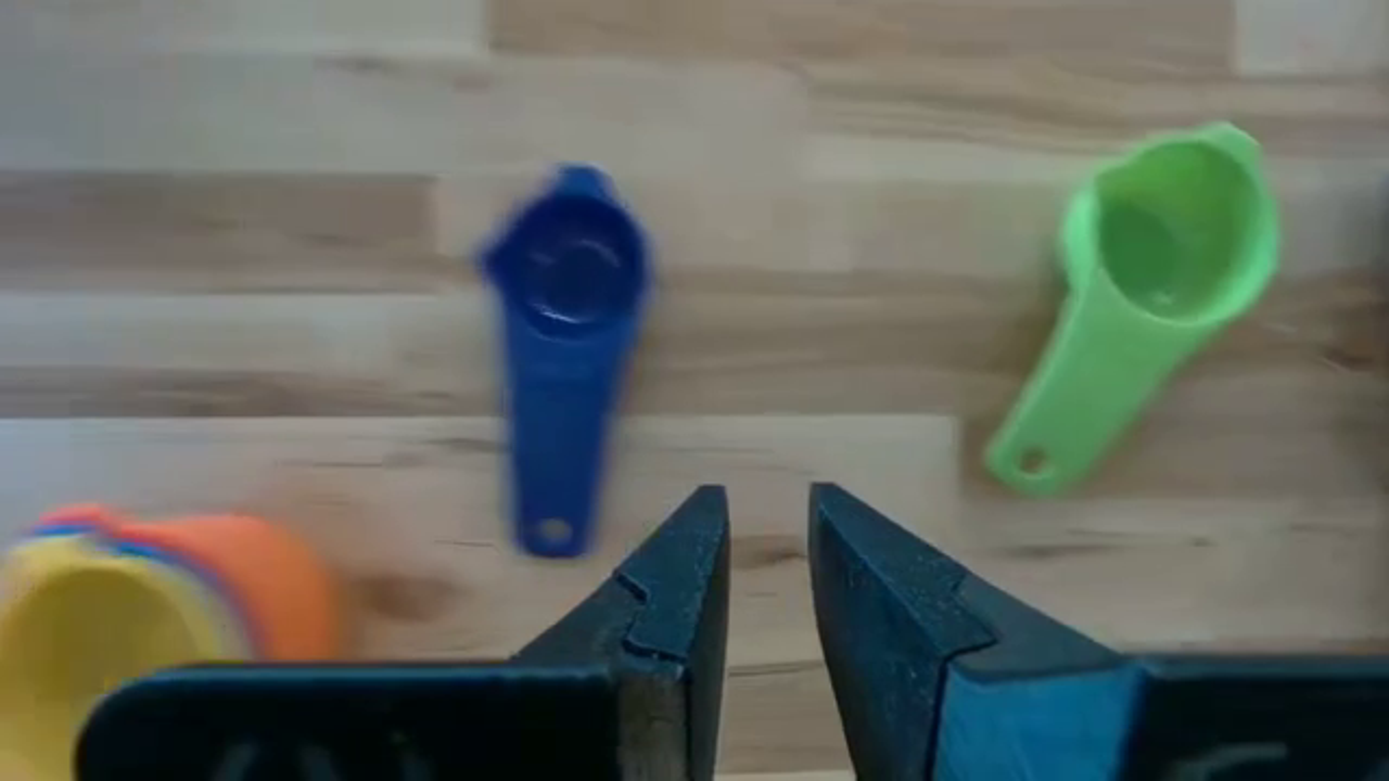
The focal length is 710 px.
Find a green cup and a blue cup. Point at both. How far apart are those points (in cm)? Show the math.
Green cup: at (1147, 276), depth ≈ 25.0 cm
Blue cup: at (563, 326), depth ≈ 24.4 cm
Gap in the image plane ≈ 20.8 cm
Depth gap = 25.0 - 24.4 = 0.6 cm
Total distance = sqrt(gap in the image plane^2 + depth gap^2) = sqrt(20.8^2 + 0.6^2) = 20.8 cm
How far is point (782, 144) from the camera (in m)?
0.27
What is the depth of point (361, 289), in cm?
25.5
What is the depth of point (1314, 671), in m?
0.04
